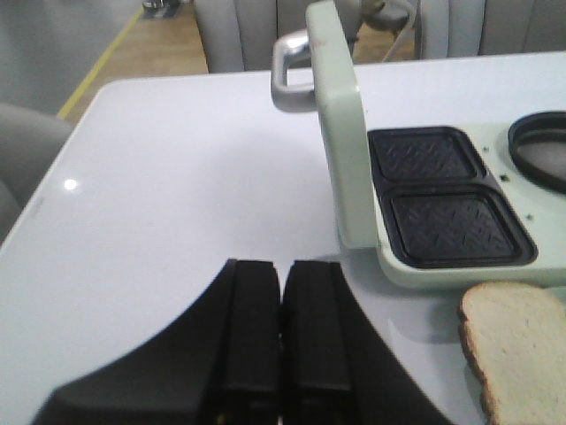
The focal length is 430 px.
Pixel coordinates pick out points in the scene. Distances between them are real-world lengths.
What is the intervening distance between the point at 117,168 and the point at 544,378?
58.4cm

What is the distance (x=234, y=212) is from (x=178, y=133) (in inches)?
9.10

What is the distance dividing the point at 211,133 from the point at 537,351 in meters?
0.54

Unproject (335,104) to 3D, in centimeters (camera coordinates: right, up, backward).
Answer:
(3.7, 6.2, -30.6)

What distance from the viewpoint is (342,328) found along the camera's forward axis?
0.09 metres

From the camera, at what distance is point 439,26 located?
1.23 m

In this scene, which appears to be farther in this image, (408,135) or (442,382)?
(408,135)

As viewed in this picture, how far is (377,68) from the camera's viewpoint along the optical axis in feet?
2.89

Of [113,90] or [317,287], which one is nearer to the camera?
[317,287]

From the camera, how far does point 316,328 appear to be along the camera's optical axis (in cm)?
8.5

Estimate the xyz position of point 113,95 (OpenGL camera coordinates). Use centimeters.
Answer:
(-32.8, 18.8, -84.3)

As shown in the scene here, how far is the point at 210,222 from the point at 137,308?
0.14m

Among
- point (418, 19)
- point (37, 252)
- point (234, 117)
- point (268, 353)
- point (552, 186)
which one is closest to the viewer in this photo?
point (268, 353)

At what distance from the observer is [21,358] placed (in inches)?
16.79

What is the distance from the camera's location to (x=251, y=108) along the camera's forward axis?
0.78m

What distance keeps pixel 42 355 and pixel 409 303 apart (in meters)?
0.37

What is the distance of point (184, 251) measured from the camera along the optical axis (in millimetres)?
523

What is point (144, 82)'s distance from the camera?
0.88m

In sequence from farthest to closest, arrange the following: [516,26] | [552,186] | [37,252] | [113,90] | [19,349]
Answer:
[516,26]
[113,90]
[37,252]
[552,186]
[19,349]

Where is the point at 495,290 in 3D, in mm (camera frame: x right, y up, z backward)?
(197, -91, -406)

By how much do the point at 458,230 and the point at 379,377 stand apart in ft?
1.35

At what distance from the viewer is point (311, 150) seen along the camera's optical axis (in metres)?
0.67

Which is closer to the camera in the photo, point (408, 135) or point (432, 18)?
point (408, 135)
